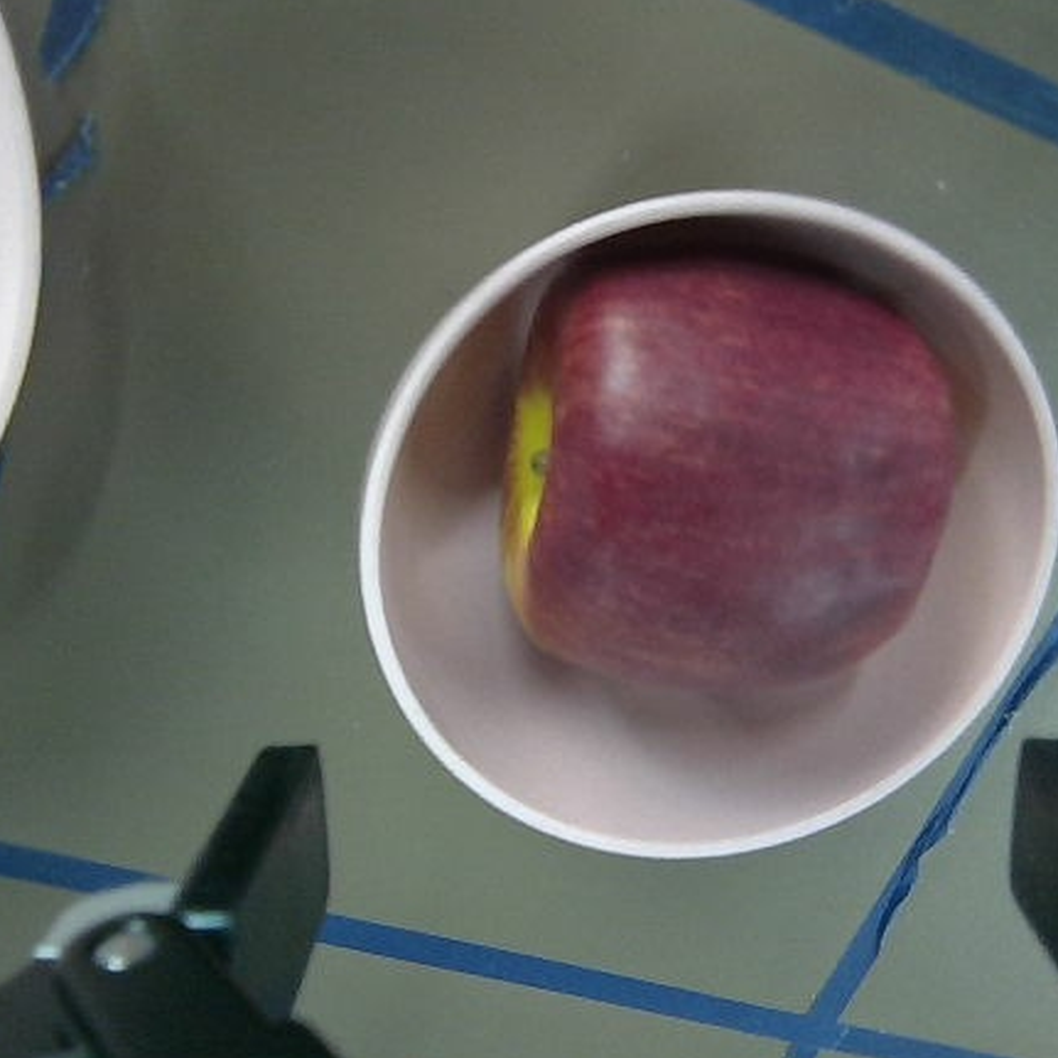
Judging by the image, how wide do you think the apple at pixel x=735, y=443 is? 7.6 cm
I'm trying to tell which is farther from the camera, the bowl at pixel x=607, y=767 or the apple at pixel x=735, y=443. the bowl
